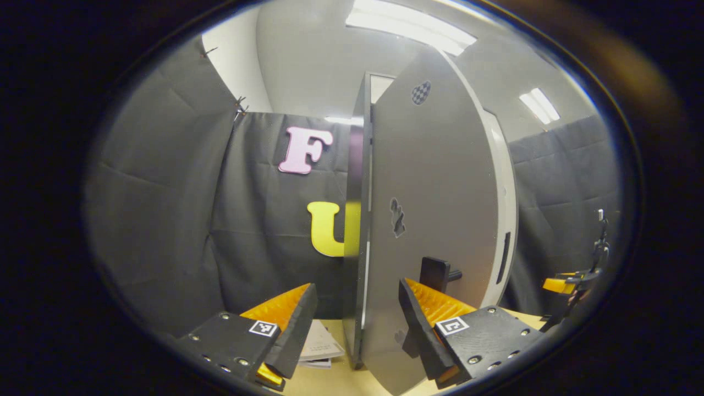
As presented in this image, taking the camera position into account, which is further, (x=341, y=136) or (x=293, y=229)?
(x=341, y=136)

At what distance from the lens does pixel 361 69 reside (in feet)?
5.013

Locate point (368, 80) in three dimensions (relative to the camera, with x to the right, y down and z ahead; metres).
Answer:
(0.047, -0.398, 0.402)

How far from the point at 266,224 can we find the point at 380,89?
2.582 ft

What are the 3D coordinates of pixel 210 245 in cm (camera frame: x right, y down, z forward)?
(-65.4, 24.0, 59.2)

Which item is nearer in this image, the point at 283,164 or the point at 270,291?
the point at 270,291

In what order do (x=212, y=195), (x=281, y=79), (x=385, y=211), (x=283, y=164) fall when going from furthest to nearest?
(x=281, y=79) → (x=283, y=164) → (x=212, y=195) → (x=385, y=211)

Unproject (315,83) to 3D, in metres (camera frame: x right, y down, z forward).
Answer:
(-0.484, -1.755, 1.836)

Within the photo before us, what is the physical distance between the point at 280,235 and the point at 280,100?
2493 mm

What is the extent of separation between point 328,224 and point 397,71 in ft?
6.799

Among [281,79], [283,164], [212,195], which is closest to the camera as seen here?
[212,195]

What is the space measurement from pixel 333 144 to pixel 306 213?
500 millimetres

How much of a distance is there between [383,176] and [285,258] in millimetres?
696

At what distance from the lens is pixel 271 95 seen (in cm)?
200.5

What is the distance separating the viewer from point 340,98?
2161mm

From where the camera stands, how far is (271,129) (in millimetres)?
915

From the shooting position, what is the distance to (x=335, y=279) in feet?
2.712

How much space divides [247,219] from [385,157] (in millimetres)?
733

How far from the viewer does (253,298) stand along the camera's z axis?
621 millimetres

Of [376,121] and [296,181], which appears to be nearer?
[376,121]

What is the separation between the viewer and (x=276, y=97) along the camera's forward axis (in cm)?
205.9

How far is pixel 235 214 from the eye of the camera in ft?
2.335

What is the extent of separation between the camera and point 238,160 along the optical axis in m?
0.786
